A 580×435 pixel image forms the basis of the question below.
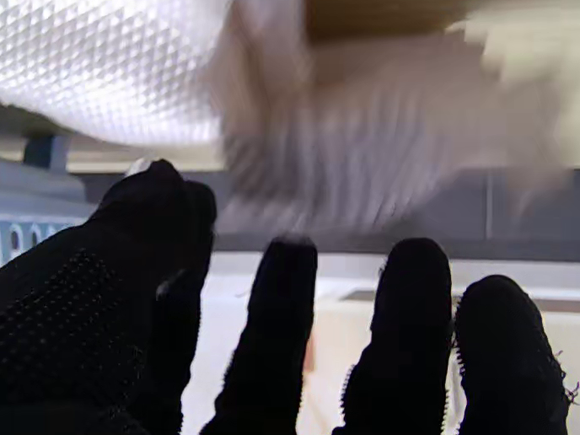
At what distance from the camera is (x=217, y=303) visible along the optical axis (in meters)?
0.529

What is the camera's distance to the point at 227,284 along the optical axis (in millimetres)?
527

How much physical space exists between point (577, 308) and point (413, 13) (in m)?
0.430

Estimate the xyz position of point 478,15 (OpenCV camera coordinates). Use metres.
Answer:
(0.060, -0.065, 0.162)

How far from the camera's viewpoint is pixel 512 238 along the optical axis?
492 mm

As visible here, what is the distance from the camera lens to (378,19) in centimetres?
16.1

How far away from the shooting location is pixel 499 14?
0.163 m

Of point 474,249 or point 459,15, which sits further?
point 474,249

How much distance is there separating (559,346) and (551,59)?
371 millimetres

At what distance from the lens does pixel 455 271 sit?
0.505 m

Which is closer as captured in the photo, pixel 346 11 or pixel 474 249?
pixel 346 11

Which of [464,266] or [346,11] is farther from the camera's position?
[464,266]

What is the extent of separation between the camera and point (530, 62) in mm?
207

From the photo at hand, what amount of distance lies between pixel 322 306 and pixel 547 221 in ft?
0.759

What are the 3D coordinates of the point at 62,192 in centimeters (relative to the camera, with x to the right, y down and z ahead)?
(-15.1, -1.7, 29.0)

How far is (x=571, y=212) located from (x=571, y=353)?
136mm

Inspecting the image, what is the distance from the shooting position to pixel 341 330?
1.632 feet

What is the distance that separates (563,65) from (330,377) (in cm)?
37.6

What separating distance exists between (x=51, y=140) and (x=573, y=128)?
1.146 feet

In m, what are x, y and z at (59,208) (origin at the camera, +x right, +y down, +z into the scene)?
(-0.144, -0.006, 0.270)

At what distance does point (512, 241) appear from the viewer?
492mm
